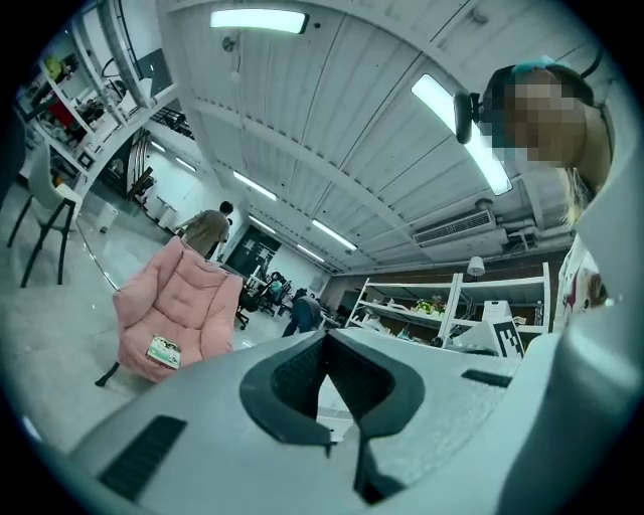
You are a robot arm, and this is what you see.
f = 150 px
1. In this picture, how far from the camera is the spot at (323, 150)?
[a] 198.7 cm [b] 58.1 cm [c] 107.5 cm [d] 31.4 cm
[a] 198.7 cm
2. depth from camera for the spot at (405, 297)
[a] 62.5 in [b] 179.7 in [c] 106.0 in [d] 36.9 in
[c] 106.0 in
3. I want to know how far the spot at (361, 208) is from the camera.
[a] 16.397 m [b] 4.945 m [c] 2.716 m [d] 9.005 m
[c] 2.716 m
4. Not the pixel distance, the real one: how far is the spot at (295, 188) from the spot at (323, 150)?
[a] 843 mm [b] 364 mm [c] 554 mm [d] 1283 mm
[d] 1283 mm
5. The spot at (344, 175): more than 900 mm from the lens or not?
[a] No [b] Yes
[b] Yes
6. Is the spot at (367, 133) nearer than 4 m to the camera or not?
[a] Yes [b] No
[a] Yes
